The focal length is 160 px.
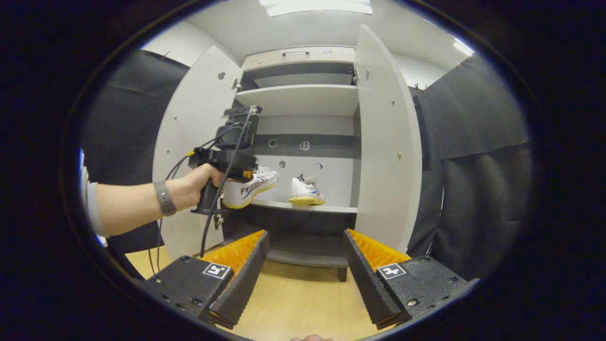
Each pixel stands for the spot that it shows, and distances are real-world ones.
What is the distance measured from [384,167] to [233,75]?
62.6 centimetres

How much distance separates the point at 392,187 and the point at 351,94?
1.439ft

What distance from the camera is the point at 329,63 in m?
0.437

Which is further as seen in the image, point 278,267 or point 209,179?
point 278,267

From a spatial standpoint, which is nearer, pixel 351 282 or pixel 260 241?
pixel 260 241

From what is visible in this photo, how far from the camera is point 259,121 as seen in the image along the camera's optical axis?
75.9cm

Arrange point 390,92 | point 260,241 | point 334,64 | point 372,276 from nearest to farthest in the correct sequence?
point 372,276
point 260,241
point 390,92
point 334,64

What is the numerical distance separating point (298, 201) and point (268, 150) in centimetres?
43.3

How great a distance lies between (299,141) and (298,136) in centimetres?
3.1

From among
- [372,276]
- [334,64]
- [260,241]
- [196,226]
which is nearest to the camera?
[372,276]

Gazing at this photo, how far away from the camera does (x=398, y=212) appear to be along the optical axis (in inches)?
6.56

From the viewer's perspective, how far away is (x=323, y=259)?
0.408 metres

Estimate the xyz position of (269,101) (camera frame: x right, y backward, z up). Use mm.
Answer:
(-147, -563, 348)

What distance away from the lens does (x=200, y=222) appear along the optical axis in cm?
37.3

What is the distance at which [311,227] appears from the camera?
666 millimetres

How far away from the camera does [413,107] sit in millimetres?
140

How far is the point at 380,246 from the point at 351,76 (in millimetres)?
701

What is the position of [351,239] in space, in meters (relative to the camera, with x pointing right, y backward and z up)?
(0.045, -0.127, -0.070)

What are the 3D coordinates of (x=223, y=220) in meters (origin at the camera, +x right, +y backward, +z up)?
(-0.300, -0.485, -0.198)

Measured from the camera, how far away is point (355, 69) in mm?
402

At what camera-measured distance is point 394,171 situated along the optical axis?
0.195 m

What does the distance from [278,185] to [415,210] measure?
0.654m

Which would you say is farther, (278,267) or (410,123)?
(278,267)
